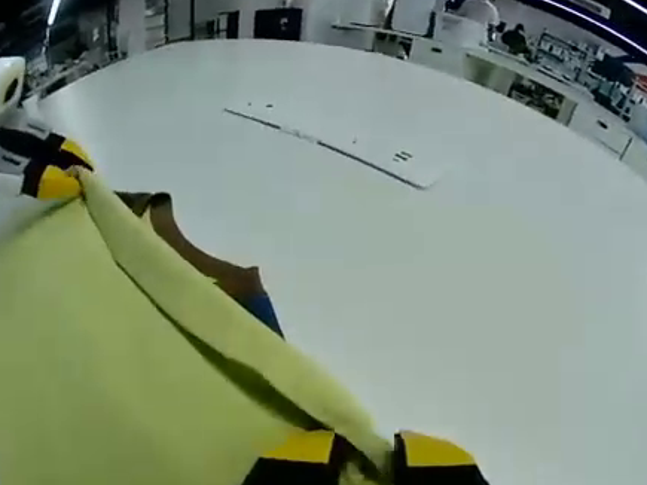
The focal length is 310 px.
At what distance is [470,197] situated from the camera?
256 millimetres

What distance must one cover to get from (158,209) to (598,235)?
415 millimetres

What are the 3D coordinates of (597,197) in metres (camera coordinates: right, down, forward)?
(0.361, -0.078, 0.301)

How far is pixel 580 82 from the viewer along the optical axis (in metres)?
3.56

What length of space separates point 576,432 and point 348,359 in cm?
13.9

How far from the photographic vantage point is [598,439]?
99 mm

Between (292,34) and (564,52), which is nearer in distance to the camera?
(292,34)

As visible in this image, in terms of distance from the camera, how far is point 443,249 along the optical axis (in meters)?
0.20

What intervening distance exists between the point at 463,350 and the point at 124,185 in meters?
0.32

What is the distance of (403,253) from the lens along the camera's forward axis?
20.0cm

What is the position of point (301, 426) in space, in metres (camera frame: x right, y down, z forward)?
(-0.011, 0.075, 0.113)

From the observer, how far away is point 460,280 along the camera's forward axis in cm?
18.5

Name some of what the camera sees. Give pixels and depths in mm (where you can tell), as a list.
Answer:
- socket strip (347, 142): 314 mm
- garment (207, 267)
- yellow cloth (94, 365)

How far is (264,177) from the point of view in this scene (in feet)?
0.85

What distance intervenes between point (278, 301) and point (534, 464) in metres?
0.16

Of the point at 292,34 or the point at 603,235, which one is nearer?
the point at 603,235

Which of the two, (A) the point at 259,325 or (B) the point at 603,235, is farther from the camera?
(B) the point at 603,235

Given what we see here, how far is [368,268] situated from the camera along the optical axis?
190 mm
